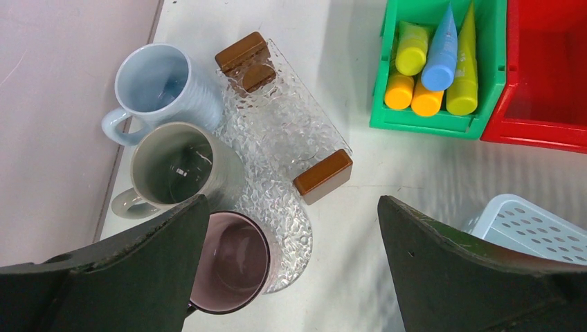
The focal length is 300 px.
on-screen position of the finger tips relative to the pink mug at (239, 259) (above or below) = above
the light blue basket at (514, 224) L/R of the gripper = right
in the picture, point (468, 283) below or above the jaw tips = below
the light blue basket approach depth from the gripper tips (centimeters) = 6.1
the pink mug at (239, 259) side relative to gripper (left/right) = left
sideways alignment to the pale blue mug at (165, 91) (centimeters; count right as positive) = -17.5
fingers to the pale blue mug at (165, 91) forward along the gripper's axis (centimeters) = 25.8
